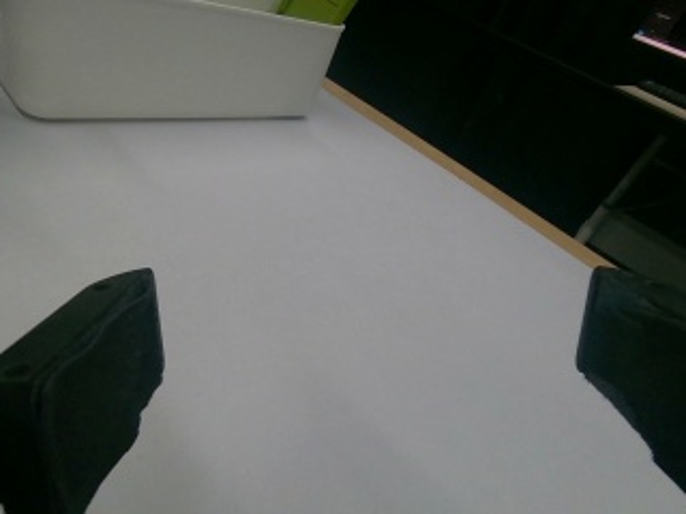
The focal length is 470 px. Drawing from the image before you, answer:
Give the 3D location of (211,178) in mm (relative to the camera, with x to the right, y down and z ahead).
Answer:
(-94, -55, 328)

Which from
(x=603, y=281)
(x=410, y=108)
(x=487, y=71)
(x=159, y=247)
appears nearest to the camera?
(x=603, y=281)

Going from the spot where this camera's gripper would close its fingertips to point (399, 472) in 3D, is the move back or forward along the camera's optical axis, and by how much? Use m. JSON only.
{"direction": "forward", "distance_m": 0.087}

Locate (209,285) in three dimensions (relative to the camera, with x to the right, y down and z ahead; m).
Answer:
(-0.071, 0.015, 0.246)

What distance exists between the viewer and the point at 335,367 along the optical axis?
23.2cm

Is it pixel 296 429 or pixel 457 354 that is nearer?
pixel 296 429

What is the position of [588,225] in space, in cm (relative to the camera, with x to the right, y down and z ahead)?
(85.5, -10.8, 164.5)

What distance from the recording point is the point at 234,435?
185 mm

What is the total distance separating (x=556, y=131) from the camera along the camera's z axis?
156.1cm

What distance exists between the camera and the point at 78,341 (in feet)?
0.22

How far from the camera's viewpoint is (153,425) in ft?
0.58

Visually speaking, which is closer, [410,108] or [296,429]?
[296,429]

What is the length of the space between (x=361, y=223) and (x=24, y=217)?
214mm

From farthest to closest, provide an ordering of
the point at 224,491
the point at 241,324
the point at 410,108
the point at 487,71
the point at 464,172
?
the point at 410,108 > the point at 487,71 > the point at 464,172 > the point at 241,324 > the point at 224,491

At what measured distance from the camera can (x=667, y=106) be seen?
116.7 cm

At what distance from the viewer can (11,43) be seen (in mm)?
279

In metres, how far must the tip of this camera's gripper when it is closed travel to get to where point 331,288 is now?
0.17

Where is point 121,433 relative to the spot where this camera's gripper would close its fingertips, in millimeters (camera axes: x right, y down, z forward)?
(-42, 23, -37)

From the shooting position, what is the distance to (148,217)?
27.2 cm

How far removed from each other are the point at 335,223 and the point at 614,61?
1.53 meters

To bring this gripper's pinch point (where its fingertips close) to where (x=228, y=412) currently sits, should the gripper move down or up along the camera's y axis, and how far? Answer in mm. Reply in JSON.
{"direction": "down", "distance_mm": 58}

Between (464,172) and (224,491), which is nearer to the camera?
(224,491)

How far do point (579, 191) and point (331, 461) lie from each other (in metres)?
1.69

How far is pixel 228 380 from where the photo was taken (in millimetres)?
205

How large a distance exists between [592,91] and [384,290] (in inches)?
39.83

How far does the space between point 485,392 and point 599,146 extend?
5.124 feet

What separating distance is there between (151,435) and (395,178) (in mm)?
324
